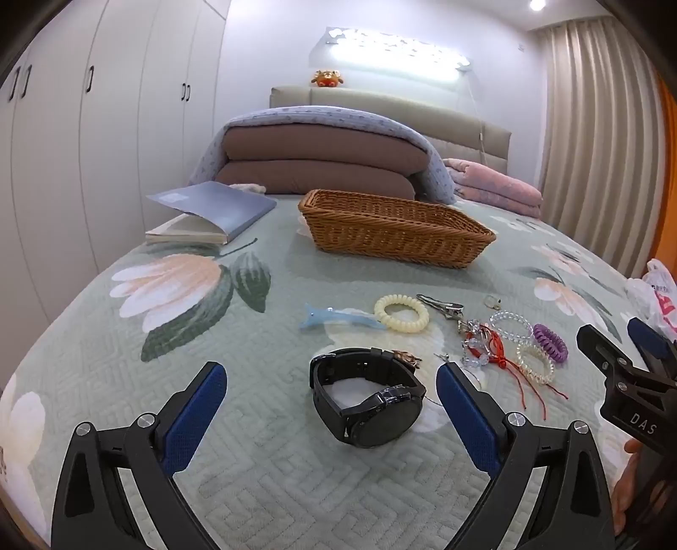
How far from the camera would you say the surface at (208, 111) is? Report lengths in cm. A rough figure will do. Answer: 148 centimeters
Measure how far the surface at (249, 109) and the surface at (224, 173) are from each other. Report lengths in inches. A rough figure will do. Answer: 56 inches
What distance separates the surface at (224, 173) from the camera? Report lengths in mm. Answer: 676 millimeters
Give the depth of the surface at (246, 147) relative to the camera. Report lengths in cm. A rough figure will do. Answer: 64 centimeters
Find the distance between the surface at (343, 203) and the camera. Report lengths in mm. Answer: 465 millimeters
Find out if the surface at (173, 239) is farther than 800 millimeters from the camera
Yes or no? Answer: no
